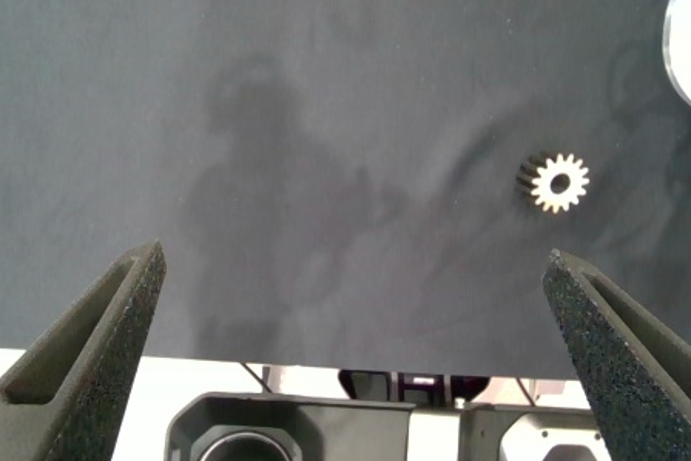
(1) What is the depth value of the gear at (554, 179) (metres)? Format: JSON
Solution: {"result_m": 0.358}
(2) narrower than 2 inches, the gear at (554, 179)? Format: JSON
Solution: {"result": true}
